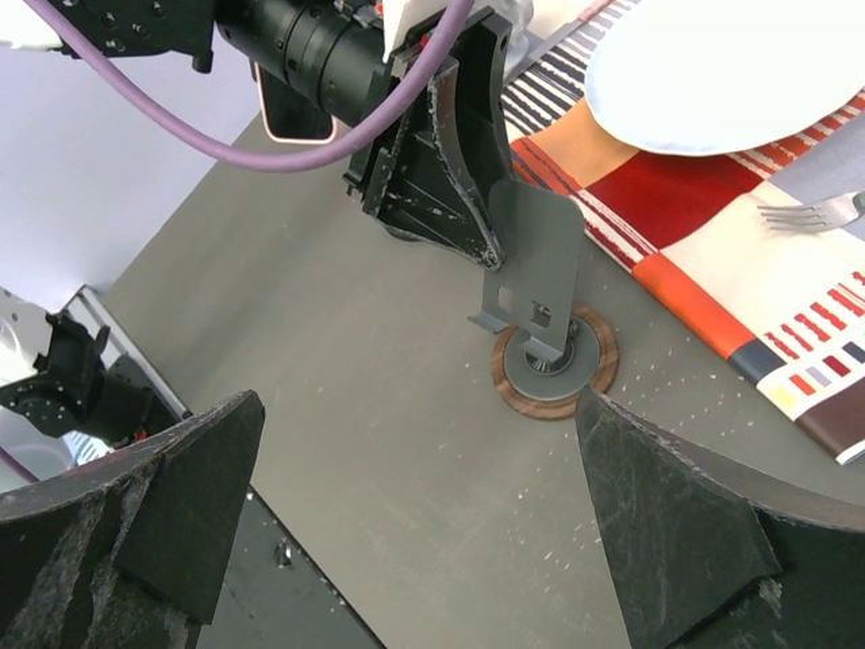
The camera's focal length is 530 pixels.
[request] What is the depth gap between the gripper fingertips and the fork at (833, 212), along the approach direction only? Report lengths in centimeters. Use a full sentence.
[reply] Projected onto the approach axis, the distance from the fingertips to the fork at (833, 212) comes to 20.4 cm.
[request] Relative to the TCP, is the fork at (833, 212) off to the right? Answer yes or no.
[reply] Yes
